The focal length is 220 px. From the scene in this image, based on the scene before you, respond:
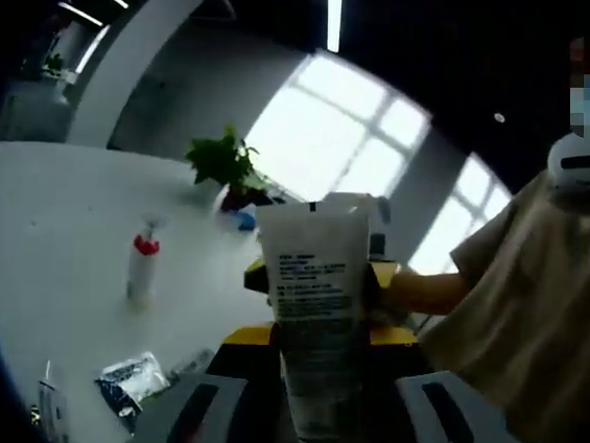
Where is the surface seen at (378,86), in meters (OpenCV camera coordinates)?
(0.941, -1.604, 2.116)

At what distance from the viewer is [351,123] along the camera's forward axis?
2.235 m

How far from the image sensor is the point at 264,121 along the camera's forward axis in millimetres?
2331

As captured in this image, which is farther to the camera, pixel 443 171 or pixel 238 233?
pixel 443 171

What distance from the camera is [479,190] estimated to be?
2.046 metres

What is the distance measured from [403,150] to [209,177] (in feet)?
6.938

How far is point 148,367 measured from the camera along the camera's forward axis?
21.6 centimetres

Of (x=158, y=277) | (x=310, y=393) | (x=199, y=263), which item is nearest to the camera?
(x=310, y=393)

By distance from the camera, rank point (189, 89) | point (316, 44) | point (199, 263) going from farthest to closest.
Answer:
point (189, 89) > point (316, 44) > point (199, 263)

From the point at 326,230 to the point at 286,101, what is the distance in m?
2.574

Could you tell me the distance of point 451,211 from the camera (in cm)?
215.2

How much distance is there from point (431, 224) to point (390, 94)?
1.604 metres

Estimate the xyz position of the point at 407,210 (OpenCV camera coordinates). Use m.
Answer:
(1.246, -0.131, 2.233)

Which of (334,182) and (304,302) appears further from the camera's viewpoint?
(334,182)

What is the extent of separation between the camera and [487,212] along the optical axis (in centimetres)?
207.5

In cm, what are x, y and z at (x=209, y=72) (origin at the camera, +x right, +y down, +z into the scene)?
(-114.0, -191.0, 222.5)

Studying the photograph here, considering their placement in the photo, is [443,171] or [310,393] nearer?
[310,393]

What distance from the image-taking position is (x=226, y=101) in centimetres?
228.4

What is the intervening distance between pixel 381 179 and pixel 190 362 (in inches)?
94.64

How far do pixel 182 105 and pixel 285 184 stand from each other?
1.759 metres

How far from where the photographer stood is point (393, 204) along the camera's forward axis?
7.378 feet

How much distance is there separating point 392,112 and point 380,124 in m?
0.229

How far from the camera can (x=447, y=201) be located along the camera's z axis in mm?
2144
